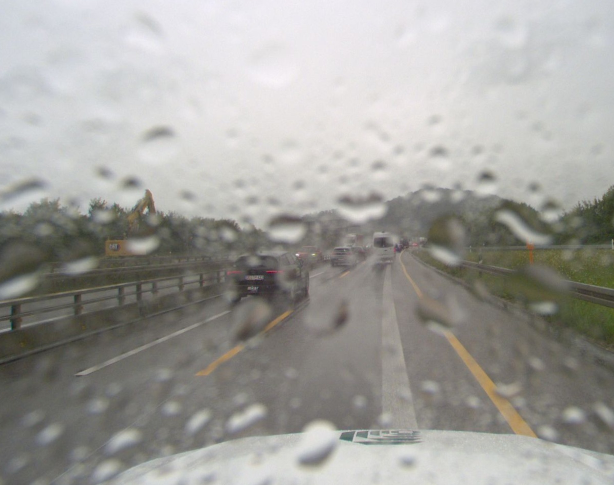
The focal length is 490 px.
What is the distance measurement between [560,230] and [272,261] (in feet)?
191

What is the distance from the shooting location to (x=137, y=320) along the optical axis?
11.1 metres

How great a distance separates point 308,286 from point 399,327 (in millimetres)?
4559

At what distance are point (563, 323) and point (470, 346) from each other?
297 centimetres

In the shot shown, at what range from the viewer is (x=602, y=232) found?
49.5 m

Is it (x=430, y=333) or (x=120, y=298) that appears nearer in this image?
(x=430, y=333)

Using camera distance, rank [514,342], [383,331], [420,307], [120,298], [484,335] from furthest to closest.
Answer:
[420,307]
[120,298]
[383,331]
[484,335]
[514,342]

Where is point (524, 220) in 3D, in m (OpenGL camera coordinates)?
(32.81, 3.22, -69.99)

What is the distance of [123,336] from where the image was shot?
32.5ft

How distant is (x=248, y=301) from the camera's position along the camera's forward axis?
13.2 m

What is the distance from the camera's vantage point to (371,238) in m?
39.0

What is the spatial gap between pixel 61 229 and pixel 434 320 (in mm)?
62705

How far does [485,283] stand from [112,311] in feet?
37.6

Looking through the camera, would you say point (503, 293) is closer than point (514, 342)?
No

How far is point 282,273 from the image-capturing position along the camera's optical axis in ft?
43.8

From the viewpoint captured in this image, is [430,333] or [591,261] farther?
[591,261]

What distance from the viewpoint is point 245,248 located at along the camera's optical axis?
13.3 metres

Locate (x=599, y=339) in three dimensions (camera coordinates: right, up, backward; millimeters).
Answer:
(4690, -1528, -7326)

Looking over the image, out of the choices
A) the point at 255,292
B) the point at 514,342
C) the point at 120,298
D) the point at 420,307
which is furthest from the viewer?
the point at 255,292

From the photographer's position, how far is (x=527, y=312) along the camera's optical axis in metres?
10.6

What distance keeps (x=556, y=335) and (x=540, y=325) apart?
83.2 inches

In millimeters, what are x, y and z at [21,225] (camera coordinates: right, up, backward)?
(-30213, 1839, -58399)

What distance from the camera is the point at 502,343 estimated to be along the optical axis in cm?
716
